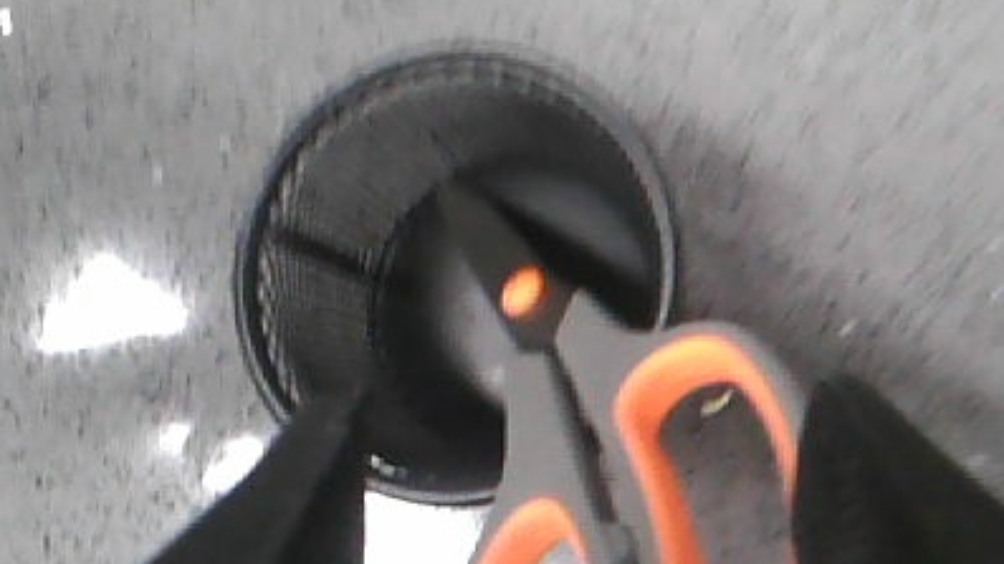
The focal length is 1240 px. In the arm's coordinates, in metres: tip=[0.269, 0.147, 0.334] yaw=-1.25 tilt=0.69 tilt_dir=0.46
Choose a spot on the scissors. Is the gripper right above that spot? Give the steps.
Scissors: at (587, 375)
Where the gripper would land: (654, 503)
Error right in the image ≈ -0.012 m
Error up in the image ≈ 0.024 m
Image right, in the arm's axes = (cos(yaw), sin(yaw)) = (cos(-1.25), sin(-1.25)) = (0.315, -0.949)
Image up, in the arm's axes = (-sin(yaw), cos(yaw)) = (0.949, 0.315)
Move = error right × image right + error up × image up = -0.012 × (0.315, -0.949) + 0.024 × (0.949, 0.315) = (0.019, 0.019) m
Goal = tip + move = (0.269, 0.147) + (0.019, 0.019) = (0.288, 0.166) m
Distance to move = √(0.019² + 0.019²) = 0.027 m
Lined up (within 0.02 m)? 0.027 ≥ 0.02, so no
